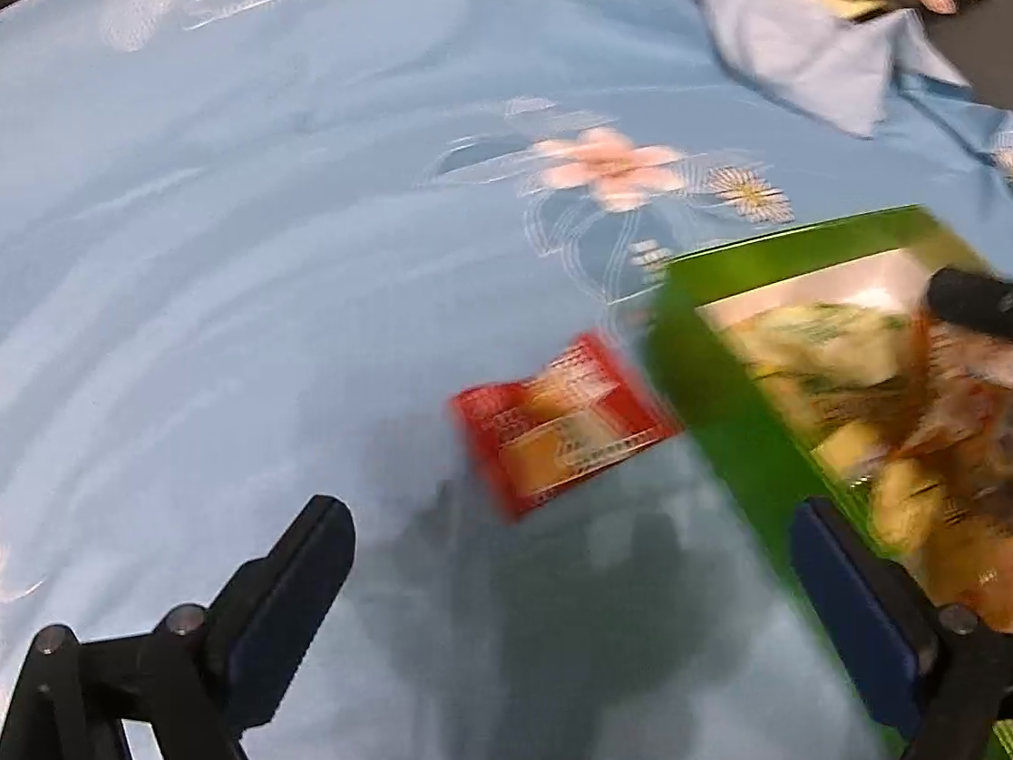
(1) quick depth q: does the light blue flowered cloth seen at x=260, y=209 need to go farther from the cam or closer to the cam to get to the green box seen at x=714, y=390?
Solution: Closer
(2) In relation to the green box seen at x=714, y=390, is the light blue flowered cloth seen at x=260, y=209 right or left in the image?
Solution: Left
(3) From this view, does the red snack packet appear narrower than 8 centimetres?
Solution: Yes
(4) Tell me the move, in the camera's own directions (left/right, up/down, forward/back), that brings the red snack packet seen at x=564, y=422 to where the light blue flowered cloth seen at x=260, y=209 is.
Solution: 21.1 centimetres to the left, then 12.6 centimetres up, then 9.6 centimetres forward
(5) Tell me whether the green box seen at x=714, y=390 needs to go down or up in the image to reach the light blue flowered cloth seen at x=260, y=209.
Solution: Up
